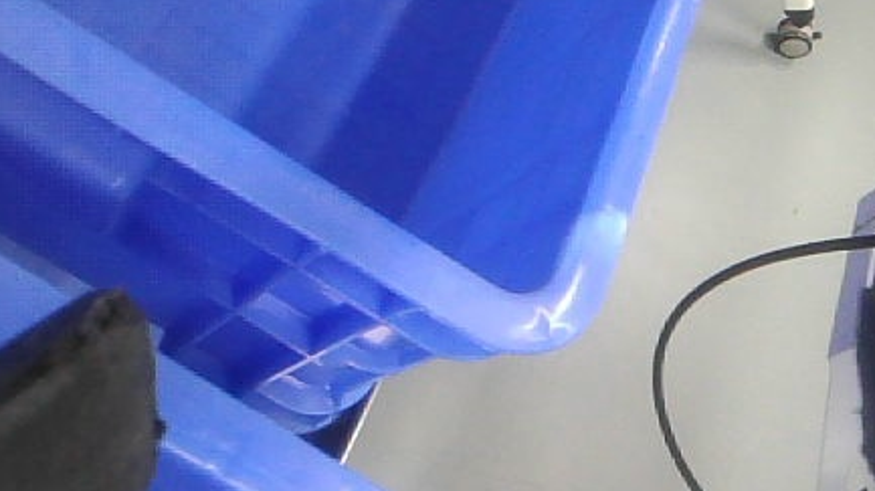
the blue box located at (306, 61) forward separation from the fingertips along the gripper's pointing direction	31.5 cm
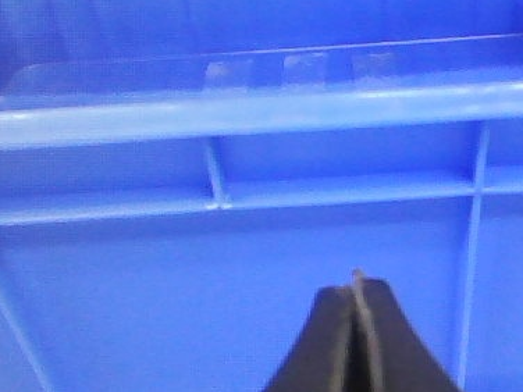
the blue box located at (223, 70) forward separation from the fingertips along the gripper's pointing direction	36.1 cm
